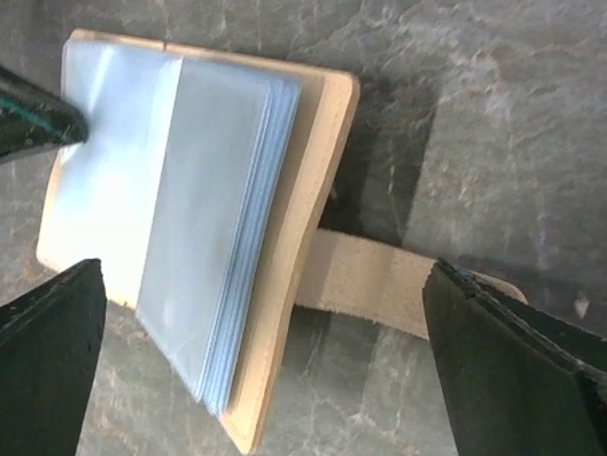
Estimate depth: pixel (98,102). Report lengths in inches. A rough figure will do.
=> 9
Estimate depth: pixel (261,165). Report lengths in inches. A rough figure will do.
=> 6
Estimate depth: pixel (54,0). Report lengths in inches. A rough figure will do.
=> 10
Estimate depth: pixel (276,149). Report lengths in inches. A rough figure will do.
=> 6
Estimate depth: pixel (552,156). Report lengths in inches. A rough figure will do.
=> 5
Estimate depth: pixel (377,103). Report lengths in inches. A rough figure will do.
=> 6
